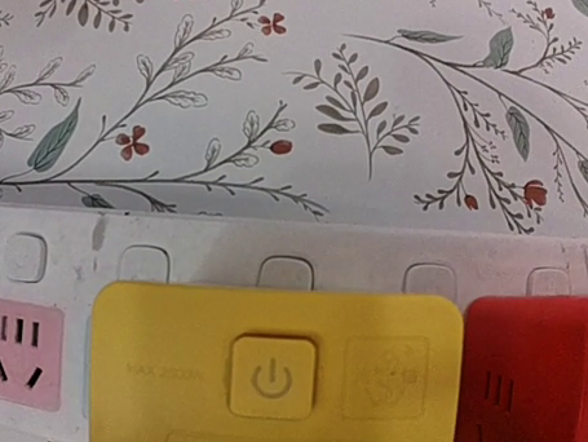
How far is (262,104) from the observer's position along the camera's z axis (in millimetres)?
165

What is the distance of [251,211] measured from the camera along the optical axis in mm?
157

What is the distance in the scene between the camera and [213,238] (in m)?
0.12

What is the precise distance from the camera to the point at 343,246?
0.410ft

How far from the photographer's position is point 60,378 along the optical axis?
0.381ft

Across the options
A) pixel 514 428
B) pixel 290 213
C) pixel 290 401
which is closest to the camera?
pixel 290 401

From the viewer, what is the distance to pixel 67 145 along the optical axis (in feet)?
0.53

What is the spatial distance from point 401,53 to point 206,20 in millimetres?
83

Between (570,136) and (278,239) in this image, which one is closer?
(278,239)

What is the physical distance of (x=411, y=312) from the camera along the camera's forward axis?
0.210ft

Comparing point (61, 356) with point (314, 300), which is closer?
point (314, 300)

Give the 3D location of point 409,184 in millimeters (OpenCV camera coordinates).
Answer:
(43, -14, 160)

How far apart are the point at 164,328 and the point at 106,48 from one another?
154mm

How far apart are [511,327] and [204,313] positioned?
73mm

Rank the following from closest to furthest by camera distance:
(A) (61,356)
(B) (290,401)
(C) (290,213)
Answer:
1. (B) (290,401)
2. (A) (61,356)
3. (C) (290,213)

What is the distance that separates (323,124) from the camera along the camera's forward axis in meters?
0.16

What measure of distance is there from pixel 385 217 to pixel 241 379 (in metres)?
0.11

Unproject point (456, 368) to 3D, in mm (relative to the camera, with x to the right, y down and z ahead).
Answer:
(26, 23, 63)

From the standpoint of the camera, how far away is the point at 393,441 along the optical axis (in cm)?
6.1

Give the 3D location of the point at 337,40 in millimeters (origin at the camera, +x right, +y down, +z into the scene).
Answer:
(19, -74, 171)

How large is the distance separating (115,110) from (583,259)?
0.18 metres

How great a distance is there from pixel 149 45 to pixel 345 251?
0.396 feet
